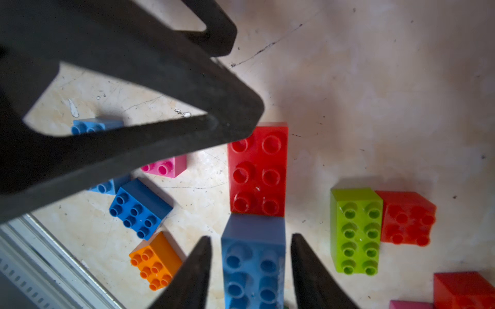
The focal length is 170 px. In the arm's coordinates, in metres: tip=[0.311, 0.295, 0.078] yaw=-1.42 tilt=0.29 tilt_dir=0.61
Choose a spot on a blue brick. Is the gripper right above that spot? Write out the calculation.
Blue brick: at (253, 237)
Where the gripper would land: (249, 251)
Offset right in the picture ≈ 0.003 m
Offset up in the picture ≈ 0.015 m
Picture right, in the arm's axes = (cos(yaw), sin(yaw)) = (cos(-1.42), sin(-1.42)) = (0.150, -0.989)
Picture up, in the arm's axes = (-sin(yaw), cos(yaw)) = (0.989, 0.150)
Move = offset right · picture right + offset up · picture up = 0.003 · (0.150, -0.989) + 0.015 · (0.989, 0.150) = (0.015, -0.001) m
Goal = tip + move = (0.311, 0.295) + (0.015, -0.001) = (0.326, 0.294) m
Length of the move = √(0.015² + (-0.001)²) = 0.015 m
Lined up (within 0.02 m)? 0.015 < 0.02, so yes
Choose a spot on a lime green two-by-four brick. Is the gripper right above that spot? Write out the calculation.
Lime green two-by-four brick: at (356, 205)
Where the gripper would land: (249, 251)
Offset right in the picture ≈ 0.075 m
Offset up in the picture ≈ 0.006 m
Picture right, in the arm's axes = (cos(yaw), sin(yaw)) = (cos(-1.42), sin(-1.42)) = (0.150, -0.989)
Picture up, in the arm's axes = (-sin(yaw), cos(yaw)) = (0.989, 0.150)
Move = offset right · picture right + offset up · picture up = 0.075 · (0.150, -0.989) + 0.006 · (0.989, 0.150) = (0.017, -0.073) m
Goal = tip + move = (0.311, 0.295) + (0.017, -0.073) = (0.328, 0.222) m
Length of the move = √(0.017² + (-0.073)²) = 0.075 m
Lined up (within 0.02 m)? 0.075 ≥ 0.02, so no
